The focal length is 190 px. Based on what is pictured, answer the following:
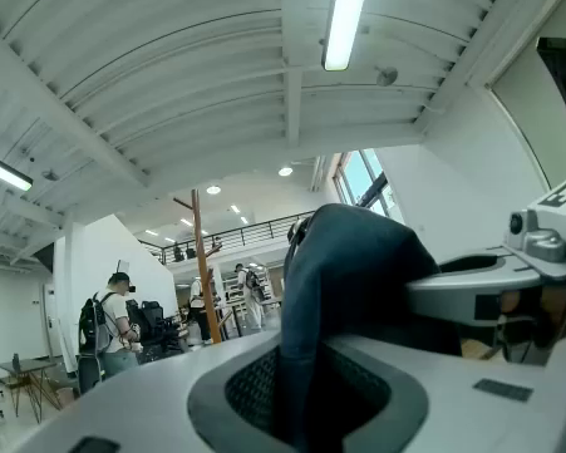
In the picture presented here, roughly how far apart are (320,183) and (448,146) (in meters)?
5.057

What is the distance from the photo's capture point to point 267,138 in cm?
217.8

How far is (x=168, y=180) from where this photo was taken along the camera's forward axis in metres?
2.149

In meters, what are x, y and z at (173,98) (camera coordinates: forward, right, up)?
(1.363, -0.958, 1.100)

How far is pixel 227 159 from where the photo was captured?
2166 mm

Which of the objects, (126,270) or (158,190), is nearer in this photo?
(158,190)

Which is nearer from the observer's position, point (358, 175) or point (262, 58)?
point (262, 58)

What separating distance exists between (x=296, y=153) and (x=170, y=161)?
1.544 metres

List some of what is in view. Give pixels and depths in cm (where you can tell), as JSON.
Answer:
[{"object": "fabric", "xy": [345, 286]}, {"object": "pole", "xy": [201, 267], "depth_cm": 71.5}]

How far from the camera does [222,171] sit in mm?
2165

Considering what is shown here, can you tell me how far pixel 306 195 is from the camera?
6.864 meters

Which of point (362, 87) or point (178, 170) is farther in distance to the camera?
point (178, 170)

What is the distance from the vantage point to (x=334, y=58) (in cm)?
103.0

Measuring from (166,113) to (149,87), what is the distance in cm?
30.8

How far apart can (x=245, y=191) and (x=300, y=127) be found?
15.921 feet

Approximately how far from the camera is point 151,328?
10.480 feet

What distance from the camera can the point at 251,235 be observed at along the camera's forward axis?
21.703 ft

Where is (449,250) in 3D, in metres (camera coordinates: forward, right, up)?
(2.310, 2.599, -0.363)
